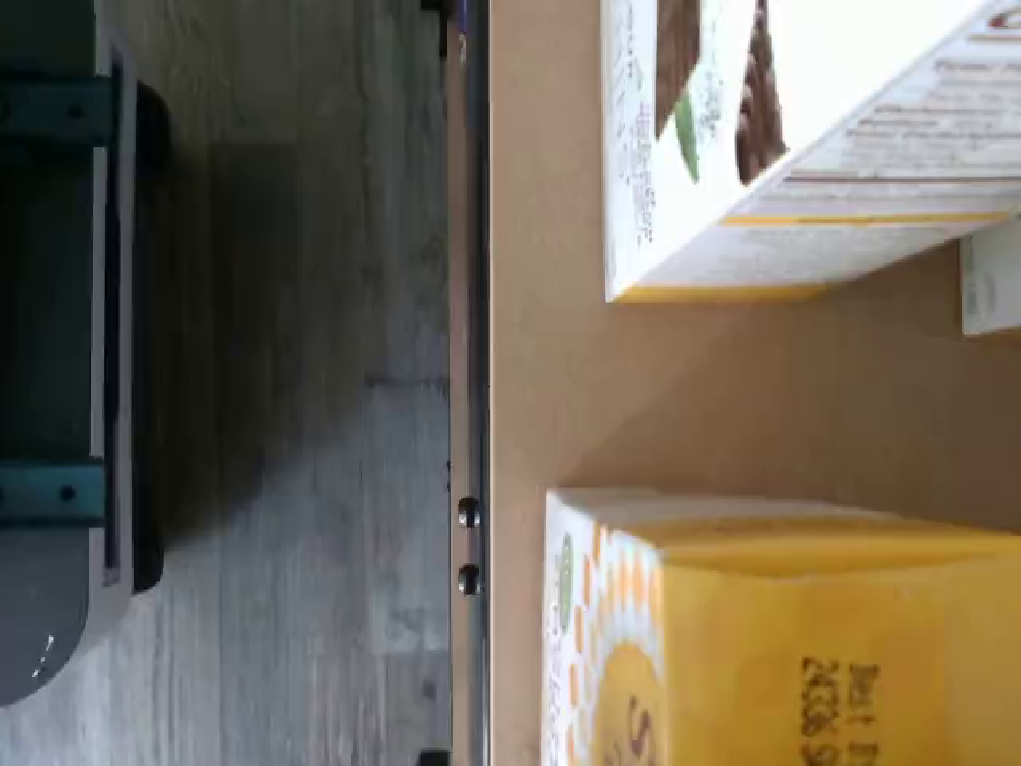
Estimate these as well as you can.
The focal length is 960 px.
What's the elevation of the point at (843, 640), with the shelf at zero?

137 mm

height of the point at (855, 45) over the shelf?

151 mm

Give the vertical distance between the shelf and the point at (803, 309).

0 mm

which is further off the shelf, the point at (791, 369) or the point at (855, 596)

the point at (855, 596)

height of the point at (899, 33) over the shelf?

159 mm

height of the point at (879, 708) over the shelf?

137 mm

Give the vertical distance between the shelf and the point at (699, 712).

136 mm

